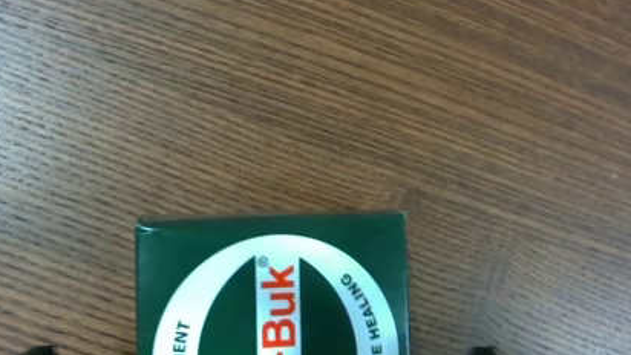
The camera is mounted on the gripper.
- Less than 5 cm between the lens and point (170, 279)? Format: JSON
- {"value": false}
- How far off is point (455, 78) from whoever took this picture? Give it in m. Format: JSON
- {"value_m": 0.155}
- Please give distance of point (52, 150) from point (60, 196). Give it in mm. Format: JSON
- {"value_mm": 12}
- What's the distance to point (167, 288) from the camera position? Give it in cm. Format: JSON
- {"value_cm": 10.3}
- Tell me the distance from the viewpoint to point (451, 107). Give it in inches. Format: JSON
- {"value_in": 6.0}
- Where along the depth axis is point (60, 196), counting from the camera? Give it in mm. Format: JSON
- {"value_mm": 123}
